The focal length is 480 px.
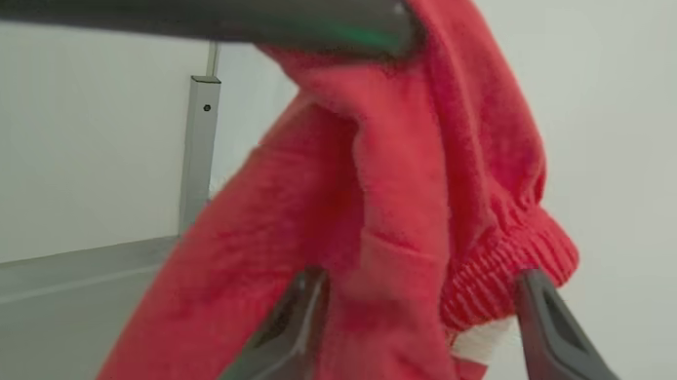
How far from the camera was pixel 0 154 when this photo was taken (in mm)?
619

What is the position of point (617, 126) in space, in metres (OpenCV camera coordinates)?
(0.299, -0.073, 0.481)

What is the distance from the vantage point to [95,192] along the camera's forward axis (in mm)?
728

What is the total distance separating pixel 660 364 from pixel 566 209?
20.6 cm

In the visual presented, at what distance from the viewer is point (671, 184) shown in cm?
43.8

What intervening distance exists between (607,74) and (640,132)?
0.242 feet

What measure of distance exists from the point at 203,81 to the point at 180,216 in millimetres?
226

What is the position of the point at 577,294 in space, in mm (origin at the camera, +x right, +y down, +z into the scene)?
(285, 124, 522)

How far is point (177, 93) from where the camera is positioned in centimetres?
78.9

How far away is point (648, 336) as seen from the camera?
0.46 meters

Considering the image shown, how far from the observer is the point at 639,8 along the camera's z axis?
1.504 feet

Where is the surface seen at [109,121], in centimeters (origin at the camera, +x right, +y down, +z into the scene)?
(-30.3, -8.9, 71.2)

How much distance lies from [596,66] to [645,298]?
0.861 feet

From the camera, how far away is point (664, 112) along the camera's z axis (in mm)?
441

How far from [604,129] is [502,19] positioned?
0.633ft

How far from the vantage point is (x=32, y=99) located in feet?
2.05

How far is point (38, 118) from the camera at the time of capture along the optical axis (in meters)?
0.64
